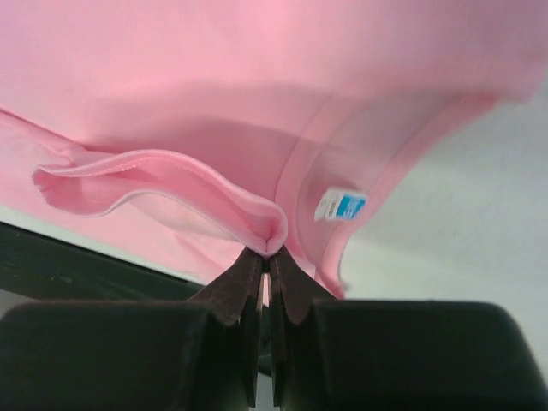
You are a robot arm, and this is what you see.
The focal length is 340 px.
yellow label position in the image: Not in this picture.
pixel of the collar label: (x=339, y=205)
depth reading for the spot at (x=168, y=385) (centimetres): 3
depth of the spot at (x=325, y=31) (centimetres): 15
